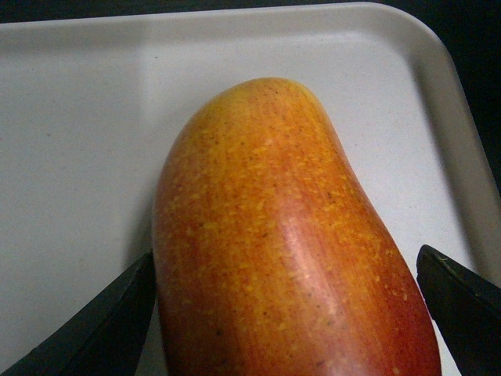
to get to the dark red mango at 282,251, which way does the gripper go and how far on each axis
4 millimetres left, 29 millimetres up and 27 millimetres back
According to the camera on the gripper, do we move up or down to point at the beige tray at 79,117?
up
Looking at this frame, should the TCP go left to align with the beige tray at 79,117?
yep
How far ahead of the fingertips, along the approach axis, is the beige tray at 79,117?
approx. 46 millimetres
